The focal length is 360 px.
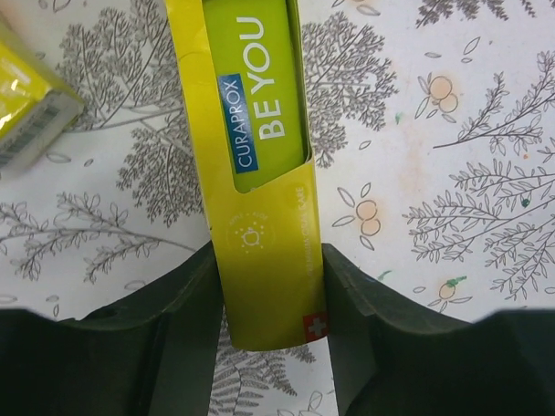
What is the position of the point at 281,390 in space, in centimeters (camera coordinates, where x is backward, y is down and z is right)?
(-16.8, 8.6, 0.2)

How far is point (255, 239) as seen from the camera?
0.119m

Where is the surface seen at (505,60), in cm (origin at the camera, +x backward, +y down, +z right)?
(-15.4, -6.4, 9.9)

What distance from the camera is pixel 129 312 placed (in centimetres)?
7.5

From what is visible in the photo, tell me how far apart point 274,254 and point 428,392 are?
7.3 cm

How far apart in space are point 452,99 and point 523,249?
0.082 metres

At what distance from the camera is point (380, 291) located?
3.62 inches

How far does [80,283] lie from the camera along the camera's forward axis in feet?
0.481

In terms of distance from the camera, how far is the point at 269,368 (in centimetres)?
16.5

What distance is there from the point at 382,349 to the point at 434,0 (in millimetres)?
145

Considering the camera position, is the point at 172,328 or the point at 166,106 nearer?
the point at 172,328

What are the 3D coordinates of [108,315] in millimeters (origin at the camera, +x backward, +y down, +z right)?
(-72, 22, -35)

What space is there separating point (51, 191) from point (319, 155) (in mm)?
108

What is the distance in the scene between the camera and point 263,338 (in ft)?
0.417

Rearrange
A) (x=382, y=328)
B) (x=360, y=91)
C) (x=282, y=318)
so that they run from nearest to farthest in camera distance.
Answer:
(x=382, y=328) → (x=282, y=318) → (x=360, y=91)

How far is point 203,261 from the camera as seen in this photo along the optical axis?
0.384ft

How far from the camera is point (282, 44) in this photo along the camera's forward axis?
0.382 ft

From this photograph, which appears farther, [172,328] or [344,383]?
[344,383]

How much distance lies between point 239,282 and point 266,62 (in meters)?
0.073

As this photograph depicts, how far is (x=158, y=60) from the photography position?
136 millimetres

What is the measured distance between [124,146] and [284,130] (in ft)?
0.215

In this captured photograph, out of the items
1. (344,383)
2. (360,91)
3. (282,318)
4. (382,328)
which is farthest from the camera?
(360,91)

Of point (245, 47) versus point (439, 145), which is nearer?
point (245, 47)
